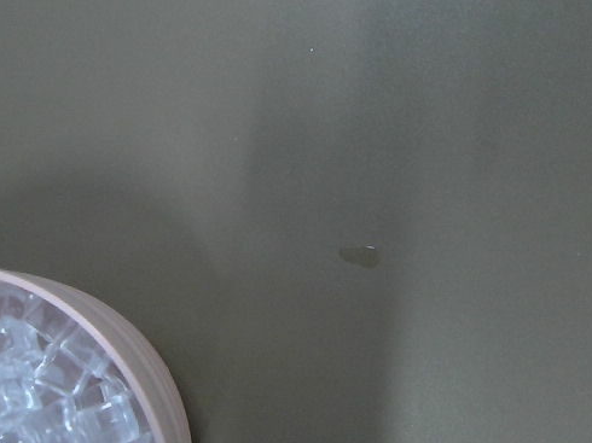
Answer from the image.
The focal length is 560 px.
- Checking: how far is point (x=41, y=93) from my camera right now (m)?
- It's 0.34 m away.
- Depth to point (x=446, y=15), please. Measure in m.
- Roughly 0.30 m from the viewpoint.
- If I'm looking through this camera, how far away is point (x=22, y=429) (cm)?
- Around 27 cm.
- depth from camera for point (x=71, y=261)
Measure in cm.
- About 33 cm.
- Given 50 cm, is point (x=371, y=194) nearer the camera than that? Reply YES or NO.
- YES
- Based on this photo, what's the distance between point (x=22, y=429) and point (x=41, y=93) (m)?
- About 0.19 m.
